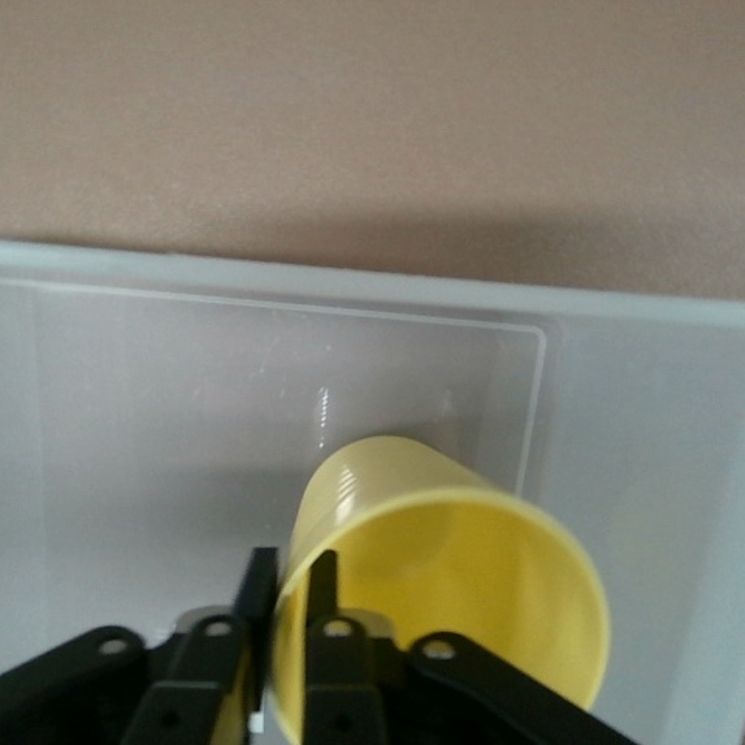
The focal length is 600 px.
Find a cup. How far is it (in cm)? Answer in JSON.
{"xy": [450, 599], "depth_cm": 20.4}
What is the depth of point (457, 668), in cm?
10.4
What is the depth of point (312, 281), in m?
0.203
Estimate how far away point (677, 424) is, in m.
0.213
